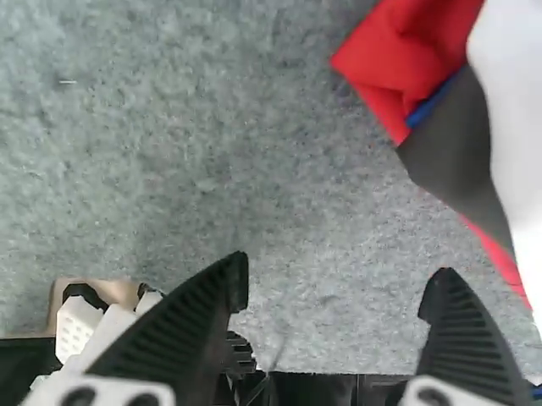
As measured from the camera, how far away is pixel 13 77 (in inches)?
7.19

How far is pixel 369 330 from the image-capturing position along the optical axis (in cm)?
24.5

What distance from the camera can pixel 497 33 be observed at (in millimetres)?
84

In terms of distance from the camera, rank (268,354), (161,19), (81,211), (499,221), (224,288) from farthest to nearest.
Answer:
(268,354), (81,211), (161,19), (499,221), (224,288)

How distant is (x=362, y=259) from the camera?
0.216 m

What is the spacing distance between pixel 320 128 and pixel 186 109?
0.064m

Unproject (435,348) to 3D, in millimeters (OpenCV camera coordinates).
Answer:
(36, 33, 88)

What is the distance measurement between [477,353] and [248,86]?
0.447ft

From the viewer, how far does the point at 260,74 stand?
17.0 centimetres

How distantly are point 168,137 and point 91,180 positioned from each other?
5.4cm

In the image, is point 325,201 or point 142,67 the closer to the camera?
point 142,67

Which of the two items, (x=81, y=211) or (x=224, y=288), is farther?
(x=81, y=211)

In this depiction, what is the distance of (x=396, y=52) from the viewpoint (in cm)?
14.2

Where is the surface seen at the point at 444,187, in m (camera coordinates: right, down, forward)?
(0.059, -0.006, 0.138)

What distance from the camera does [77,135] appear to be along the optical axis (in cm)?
19.5

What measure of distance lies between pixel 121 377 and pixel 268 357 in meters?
0.206

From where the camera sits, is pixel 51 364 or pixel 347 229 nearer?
pixel 347 229

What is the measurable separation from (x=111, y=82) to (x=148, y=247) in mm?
95

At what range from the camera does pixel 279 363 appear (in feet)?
0.889

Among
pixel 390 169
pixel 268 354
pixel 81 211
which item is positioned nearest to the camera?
pixel 390 169

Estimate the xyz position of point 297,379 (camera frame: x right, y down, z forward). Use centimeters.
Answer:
(1.3, 12.7, 27.6)

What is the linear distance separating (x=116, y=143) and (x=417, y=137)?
144 mm

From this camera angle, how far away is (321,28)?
158mm
